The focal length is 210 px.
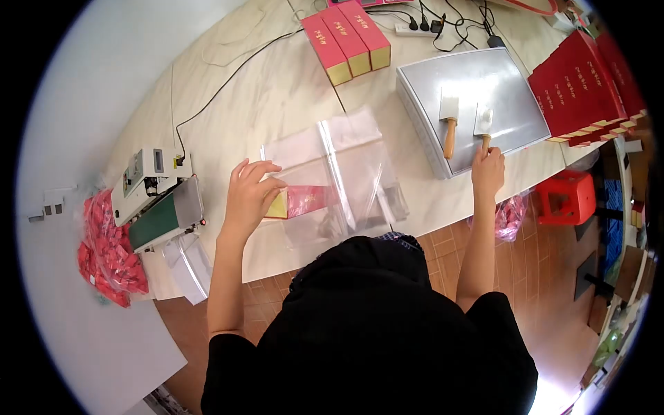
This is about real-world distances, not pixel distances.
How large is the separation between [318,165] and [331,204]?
123 millimetres

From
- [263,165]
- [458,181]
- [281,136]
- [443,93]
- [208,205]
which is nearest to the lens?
[263,165]

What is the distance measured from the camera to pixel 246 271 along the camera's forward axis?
2.371 ft

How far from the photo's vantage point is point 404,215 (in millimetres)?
612

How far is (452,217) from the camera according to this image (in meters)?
0.59

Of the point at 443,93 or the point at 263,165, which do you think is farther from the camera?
the point at 443,93

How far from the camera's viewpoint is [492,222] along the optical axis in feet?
1.08

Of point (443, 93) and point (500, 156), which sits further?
point (443, 93)

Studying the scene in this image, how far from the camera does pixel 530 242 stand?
112.9cm

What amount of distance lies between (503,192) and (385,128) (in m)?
0.42

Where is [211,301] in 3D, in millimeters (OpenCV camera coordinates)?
(-228, 167, 304)

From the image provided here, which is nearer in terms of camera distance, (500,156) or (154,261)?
(500,156)

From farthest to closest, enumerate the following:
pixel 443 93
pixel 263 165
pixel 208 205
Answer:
pixel 208 205 → pixel 443 93 → pixel 263 165

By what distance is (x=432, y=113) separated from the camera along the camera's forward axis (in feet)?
1.44

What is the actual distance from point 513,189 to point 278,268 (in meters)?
0.84

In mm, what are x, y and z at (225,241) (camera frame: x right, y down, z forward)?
(-181, 52, 301)

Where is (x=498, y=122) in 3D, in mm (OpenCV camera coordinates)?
(414, -224, 403)

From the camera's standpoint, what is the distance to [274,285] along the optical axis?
4.986 ft

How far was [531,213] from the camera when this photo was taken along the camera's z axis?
3.663 feet

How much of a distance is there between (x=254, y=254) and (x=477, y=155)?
729 millimetres

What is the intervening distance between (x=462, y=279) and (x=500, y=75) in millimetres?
573

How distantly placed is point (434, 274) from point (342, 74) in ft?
4.30

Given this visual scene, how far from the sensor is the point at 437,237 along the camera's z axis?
1262 mm
